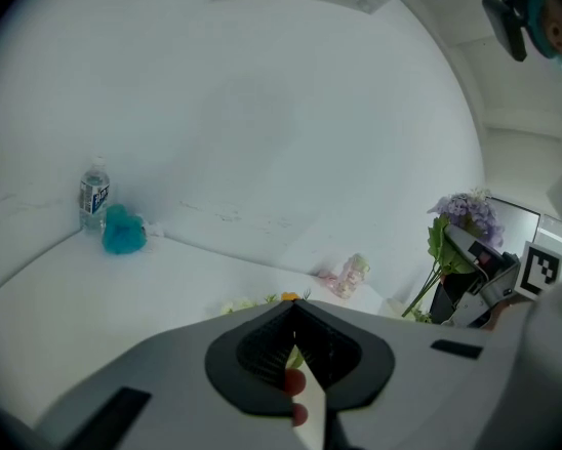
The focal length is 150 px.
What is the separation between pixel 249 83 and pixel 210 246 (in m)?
0.523

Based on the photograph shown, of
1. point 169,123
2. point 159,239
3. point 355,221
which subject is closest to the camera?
point 169,123

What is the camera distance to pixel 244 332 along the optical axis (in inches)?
2.59

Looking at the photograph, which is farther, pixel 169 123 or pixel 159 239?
pixel 159 239

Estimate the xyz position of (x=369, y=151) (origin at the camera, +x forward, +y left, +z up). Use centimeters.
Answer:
(51.4, -34.4, 28.9)

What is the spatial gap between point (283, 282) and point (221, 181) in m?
0.381

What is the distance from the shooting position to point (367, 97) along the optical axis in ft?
1.422

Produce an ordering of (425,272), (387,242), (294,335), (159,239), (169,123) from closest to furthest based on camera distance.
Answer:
(294,335), (169,123), (159,239), (387,242), (425,272)

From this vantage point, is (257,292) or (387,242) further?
(387,242)

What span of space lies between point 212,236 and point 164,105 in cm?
42.6

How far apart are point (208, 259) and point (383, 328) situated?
0.477 m

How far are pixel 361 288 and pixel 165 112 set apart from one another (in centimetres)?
104.6

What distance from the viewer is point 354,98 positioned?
0.428m

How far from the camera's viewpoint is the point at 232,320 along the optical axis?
0.080 meters

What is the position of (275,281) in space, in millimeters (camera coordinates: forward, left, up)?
(496, 20, -187)

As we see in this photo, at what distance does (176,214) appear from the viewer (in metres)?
0.434

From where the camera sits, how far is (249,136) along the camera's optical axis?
1.345ft

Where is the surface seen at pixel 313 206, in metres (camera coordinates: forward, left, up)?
(0.540, -0.115, 0.066)

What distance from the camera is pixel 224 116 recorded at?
0.372 metres

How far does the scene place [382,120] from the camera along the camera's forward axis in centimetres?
47.8

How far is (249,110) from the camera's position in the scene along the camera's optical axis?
0.381 meters

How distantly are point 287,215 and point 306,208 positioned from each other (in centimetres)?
7.1

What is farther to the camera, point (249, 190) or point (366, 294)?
point (366, 294)
